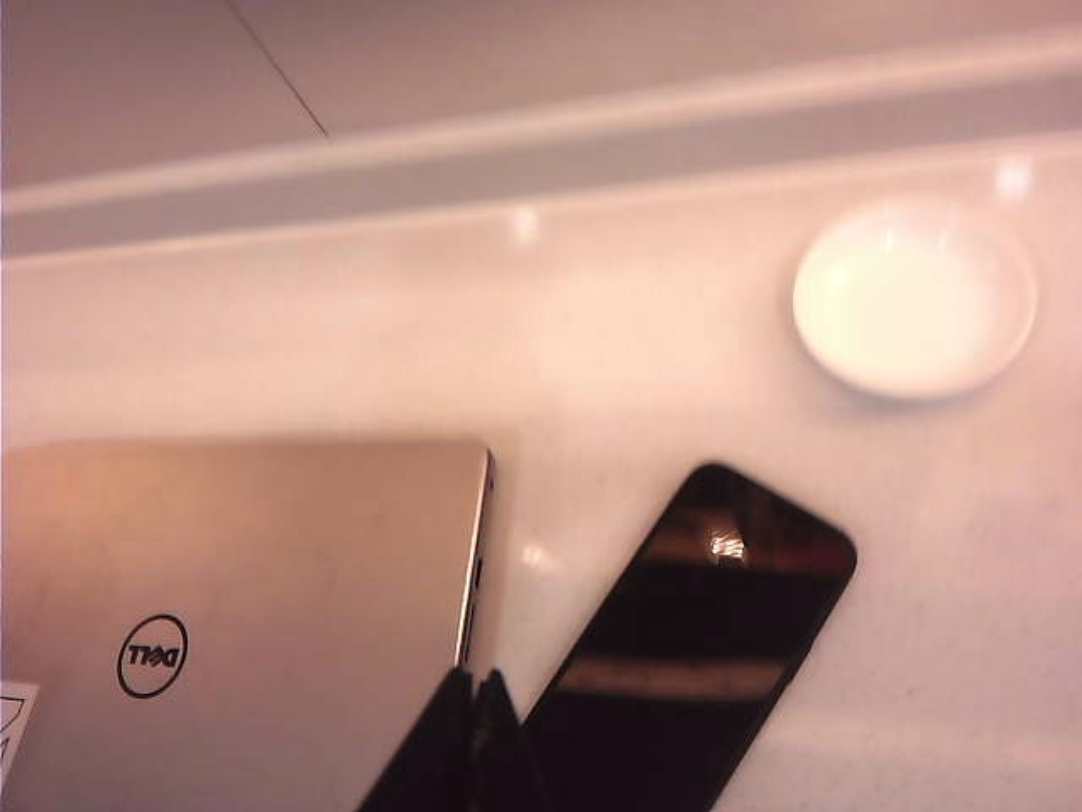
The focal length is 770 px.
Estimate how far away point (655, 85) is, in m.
0.408
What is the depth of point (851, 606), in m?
0.327
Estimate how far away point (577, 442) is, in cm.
39.6
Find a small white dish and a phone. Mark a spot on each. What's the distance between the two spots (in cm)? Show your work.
Small white dish: at (913, 300), depth ~ 37.2 cm
Phone: at (702, 650), depth ~ 32.7 cm
Offset across the image ~ 19.0 cm
Depth offset = 37.2 - 32.7 = 4.5 cm
Distance = sqrt(offset across the image**2 + depth offset**2) = sqrt(19.0**2 + 4.5**2) = 19.5 cm
